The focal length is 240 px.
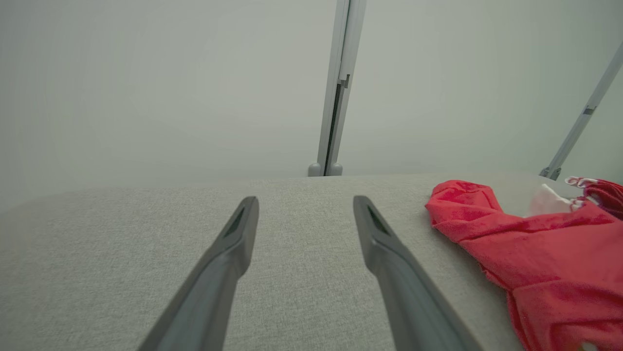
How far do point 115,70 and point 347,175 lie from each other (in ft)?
2.24

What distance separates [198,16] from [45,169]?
0.57 m

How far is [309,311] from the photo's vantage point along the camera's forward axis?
0.20 metres

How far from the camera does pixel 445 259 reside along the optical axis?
264 mm

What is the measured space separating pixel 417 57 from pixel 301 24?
334 millimetres

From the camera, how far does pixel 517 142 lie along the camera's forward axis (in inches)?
35.44

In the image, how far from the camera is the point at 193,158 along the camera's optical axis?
0.68 m

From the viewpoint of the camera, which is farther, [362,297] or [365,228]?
[362,297]

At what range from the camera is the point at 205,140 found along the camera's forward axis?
2.156 feet

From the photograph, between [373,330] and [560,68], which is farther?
[560,68]

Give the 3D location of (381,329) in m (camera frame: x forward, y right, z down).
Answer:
(0.192, 0.057, 0.116)

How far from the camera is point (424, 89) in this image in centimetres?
71.2

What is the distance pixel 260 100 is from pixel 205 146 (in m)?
0.20

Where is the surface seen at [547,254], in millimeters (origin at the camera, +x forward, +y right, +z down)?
(191, 198, 57)

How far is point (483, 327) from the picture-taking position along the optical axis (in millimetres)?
200

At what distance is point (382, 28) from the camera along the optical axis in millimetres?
601

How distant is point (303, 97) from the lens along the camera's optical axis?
655 millimetres

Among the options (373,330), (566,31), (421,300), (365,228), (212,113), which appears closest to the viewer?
(421,300)

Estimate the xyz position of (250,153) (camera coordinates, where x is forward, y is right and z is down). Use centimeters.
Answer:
(70.8, -18.0, -9.8)

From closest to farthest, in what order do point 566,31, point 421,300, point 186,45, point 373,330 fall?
point 421,300 < point 373,330 < point 186,45 < point 566,31

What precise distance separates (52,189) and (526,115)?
1.53 m

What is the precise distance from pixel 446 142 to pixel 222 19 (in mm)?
769

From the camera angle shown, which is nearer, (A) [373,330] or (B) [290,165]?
(A) [373,330]
